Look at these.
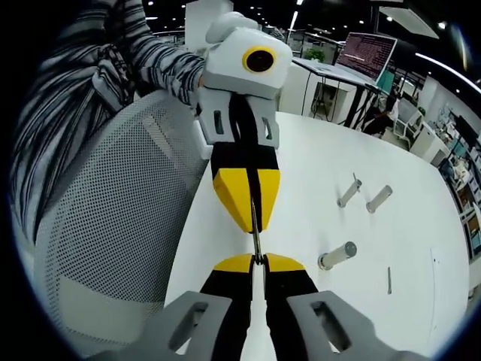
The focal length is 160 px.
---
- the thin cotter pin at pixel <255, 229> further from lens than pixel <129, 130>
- Nope.
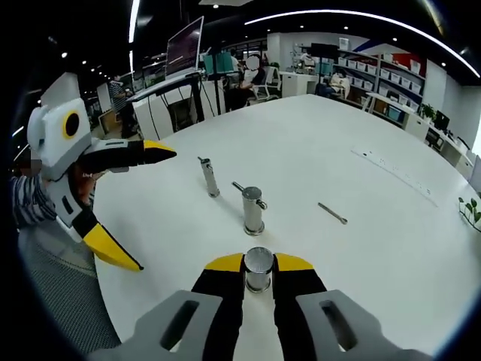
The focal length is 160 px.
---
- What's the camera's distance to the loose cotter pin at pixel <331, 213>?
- 20.7 cm.
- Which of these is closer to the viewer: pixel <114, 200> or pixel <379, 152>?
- Pixel <114, 200>.
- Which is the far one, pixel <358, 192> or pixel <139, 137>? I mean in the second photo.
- Pixel <139, 137>.
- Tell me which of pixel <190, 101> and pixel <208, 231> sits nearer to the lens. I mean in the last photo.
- Pixel <208, 231>.
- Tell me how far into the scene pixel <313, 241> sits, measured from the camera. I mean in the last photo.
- 18.0 cm.
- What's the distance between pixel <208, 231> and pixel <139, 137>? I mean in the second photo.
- 312.6 cm.
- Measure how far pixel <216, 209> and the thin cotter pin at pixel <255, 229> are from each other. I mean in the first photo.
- 14.2 cm.
